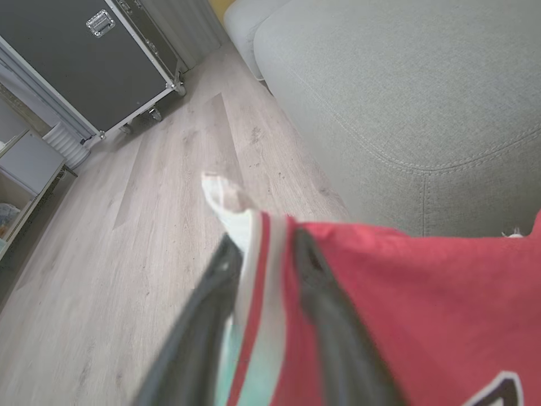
Give a pixel on a black wheeled case, and its distance along the optical axis in centimeters. (75, 56), 174.9 cm
